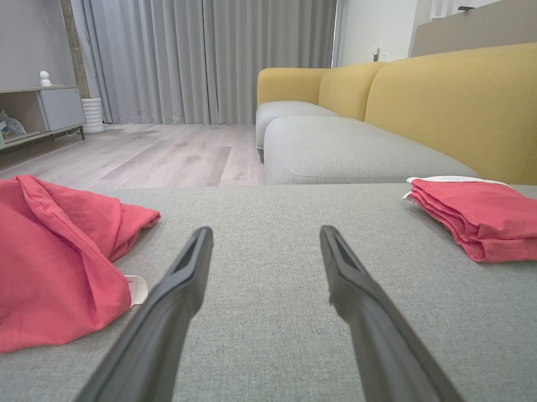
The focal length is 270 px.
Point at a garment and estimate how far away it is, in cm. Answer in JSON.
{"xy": [30, 251], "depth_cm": 20.5}
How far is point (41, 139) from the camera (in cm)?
249.1
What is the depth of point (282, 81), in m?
2.669
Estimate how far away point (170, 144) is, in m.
2.460
